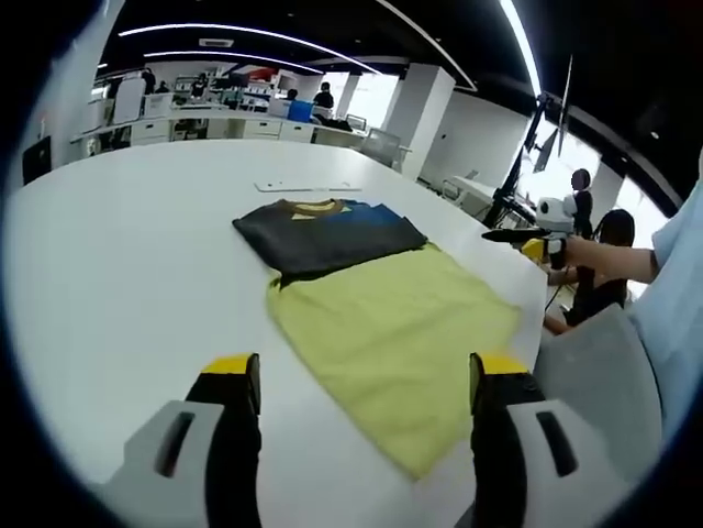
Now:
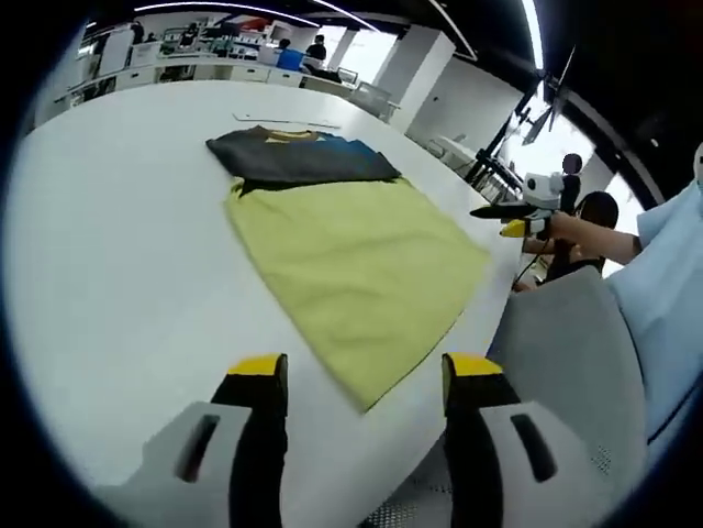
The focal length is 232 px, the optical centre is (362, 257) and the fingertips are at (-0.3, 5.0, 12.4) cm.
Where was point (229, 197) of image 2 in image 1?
[268, 291]
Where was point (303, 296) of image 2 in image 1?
[356, 393]
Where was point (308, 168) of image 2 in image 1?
[339, 249]
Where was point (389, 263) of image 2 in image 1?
[429, 346]
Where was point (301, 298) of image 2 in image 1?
[354, 395]
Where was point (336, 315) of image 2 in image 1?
[386, 406]
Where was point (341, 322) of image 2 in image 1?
[390, 413]
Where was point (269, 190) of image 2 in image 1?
[306, 280]
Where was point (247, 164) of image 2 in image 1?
[281, 253]
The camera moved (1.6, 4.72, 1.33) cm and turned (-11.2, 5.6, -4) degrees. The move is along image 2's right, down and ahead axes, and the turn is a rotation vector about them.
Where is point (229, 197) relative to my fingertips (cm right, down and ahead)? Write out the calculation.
In image 1: (268, 291)
Lens distortion: too large to triangulate
Depth: about 20.9 cm
Right of the camera: about -14.1 cm
Down from the camera: about -6.3 cm
From the fingertips = (right, down, depth) - fingertips = (-14.1, -6.3, 20.9) - (-0.3, 5.0, 12.4) = (-13.8, -11.3, 8.5) cm
Would closing now pinch that exact spot? no
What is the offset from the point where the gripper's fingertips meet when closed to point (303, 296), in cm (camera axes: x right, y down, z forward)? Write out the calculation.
In image 1: (356, 393)
Lens distortion: too large to triangulate
Depth: about 17.4 cm
Right of the camera: about -4.6 cm
Down from the camera: about 3.0 cm
From the fingertips = (right, down, depth) - fingertips = (-4.6, 3.0, 17.4) - (-0.3, 5.0, 12.4) = (-4.3, -2.0, 5.0) cm
Would closing now pinch that exact spot? no
